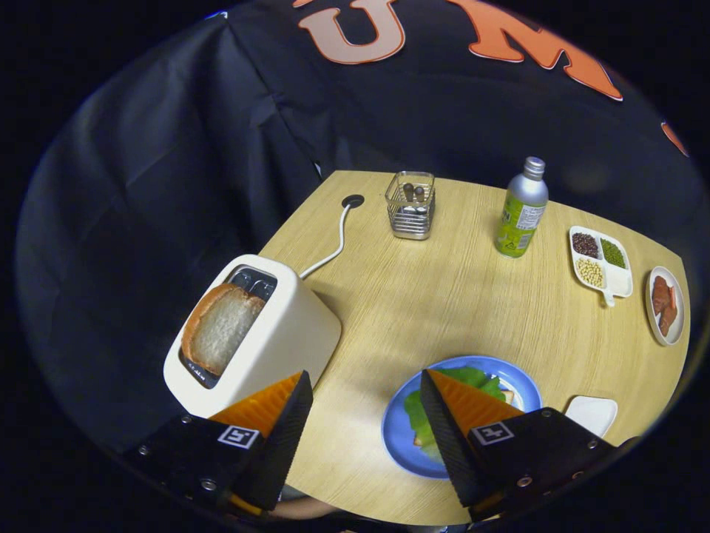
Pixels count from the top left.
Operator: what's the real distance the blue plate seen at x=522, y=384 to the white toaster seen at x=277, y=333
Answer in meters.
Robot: ~0.300 meters
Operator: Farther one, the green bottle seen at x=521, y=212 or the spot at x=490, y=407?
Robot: The green bottle seen at x=521, y=212
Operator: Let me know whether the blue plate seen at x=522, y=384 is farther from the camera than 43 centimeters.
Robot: No
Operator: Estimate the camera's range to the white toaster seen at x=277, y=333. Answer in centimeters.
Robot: ~21.7 centimeters
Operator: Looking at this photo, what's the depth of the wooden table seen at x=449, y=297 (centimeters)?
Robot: ~35.4 centimeters
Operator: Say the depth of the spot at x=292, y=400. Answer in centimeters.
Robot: ~10.2 centimeters
